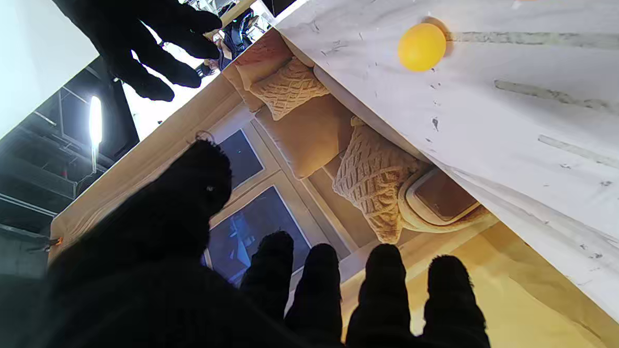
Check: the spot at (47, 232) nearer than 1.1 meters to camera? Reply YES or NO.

NO

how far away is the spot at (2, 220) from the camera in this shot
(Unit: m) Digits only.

2.202

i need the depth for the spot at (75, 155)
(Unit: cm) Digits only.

285.5

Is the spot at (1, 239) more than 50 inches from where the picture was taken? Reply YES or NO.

YES

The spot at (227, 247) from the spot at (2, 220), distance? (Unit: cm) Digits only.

284.3

